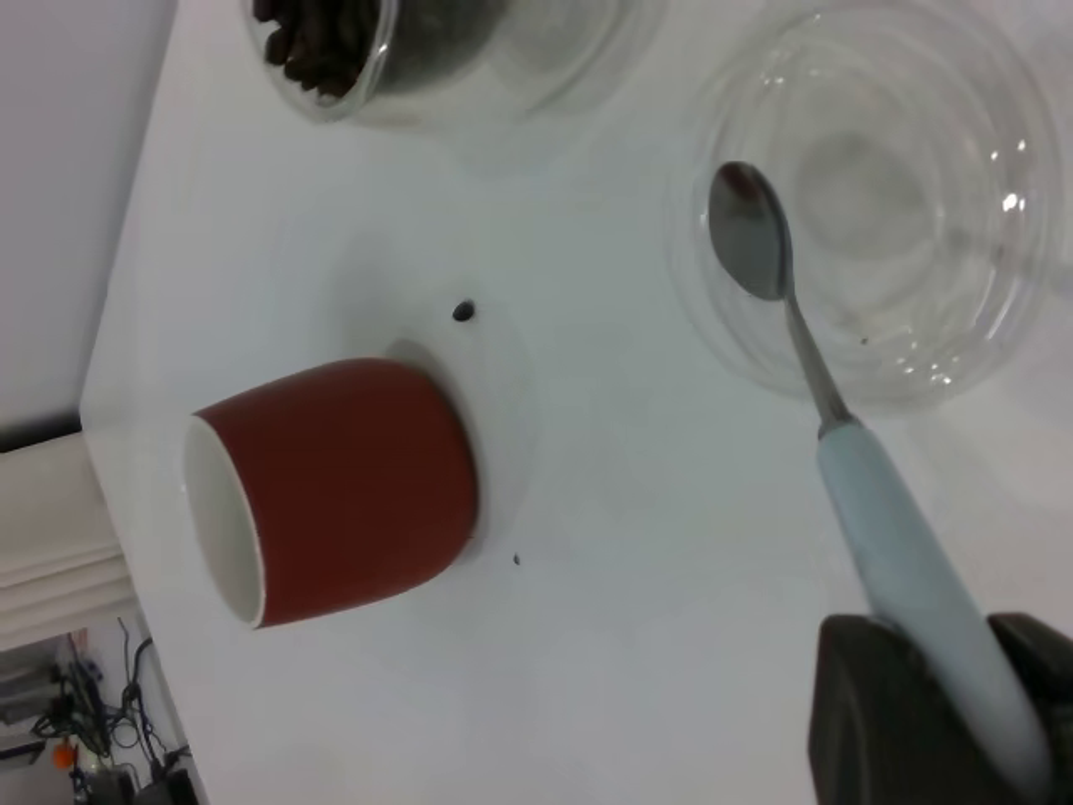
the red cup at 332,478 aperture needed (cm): 11.1
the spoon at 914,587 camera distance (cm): 12.3
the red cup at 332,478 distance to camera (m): 0.349
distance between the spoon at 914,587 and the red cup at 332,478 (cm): 25.3
